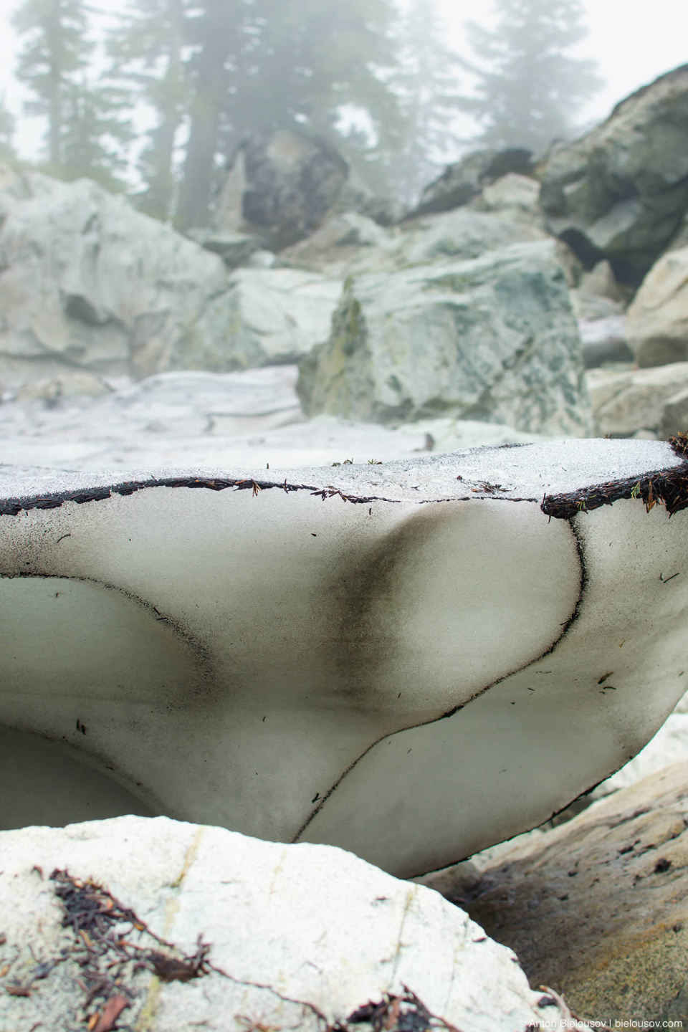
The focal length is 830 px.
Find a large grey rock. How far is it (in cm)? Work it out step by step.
Location: (456, 345)
Opposite edges: (301, 363), (577, 337)
Apparent size = √((577 - 301)² + (363 - 337)²) = 277 px
Real size ≈ 150.0 cm
Distance = focal length × real size / apparent size = 830 × 150.0 / 277 = 449.5 cm
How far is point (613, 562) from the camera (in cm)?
198.8
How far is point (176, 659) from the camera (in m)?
2.03
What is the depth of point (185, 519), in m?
1.96
